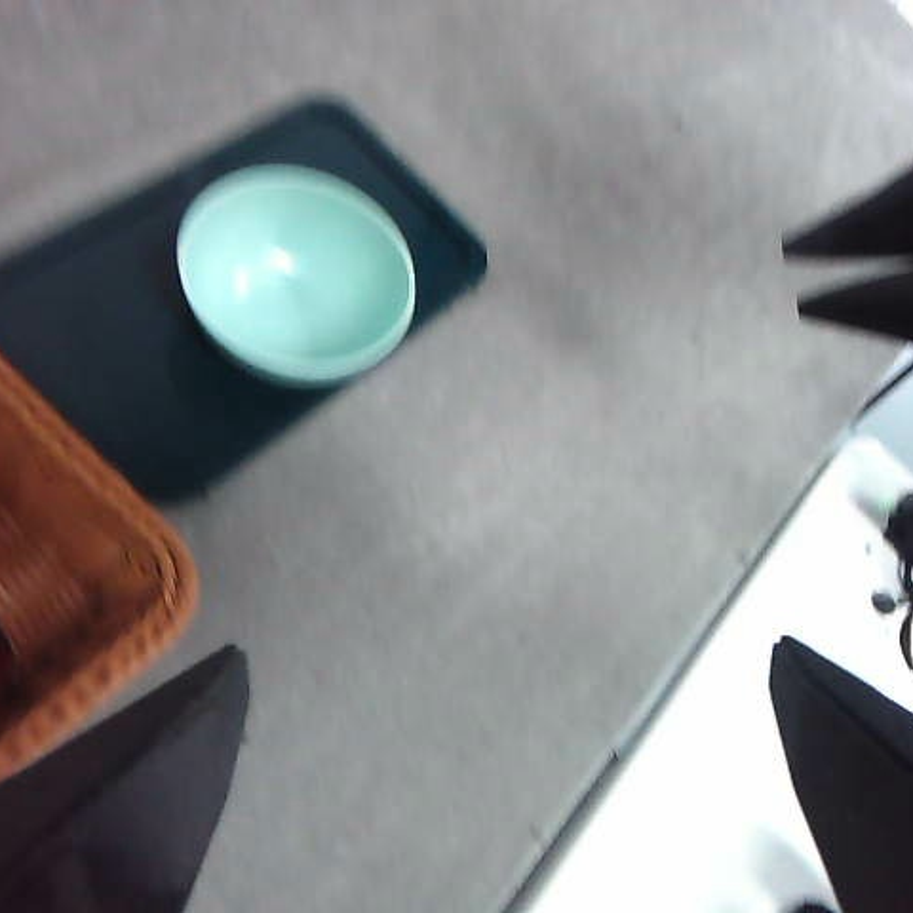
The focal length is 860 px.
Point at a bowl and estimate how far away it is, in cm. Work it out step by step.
Position in the image: (293, 261)
Opposite edges: (179, 274), (413, 274)
Apparent size = 413 - 179 = 234 px
Real size ~ 12.6 cm
Distance from the camera = focal length * real size / apparent size = 860 * 12.6 / 234 = 46.3 cm
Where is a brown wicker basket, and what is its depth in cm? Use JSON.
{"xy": [69, 562], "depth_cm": 40.2}
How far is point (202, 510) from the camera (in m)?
0.448
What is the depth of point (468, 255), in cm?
56.3
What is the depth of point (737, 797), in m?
0.498
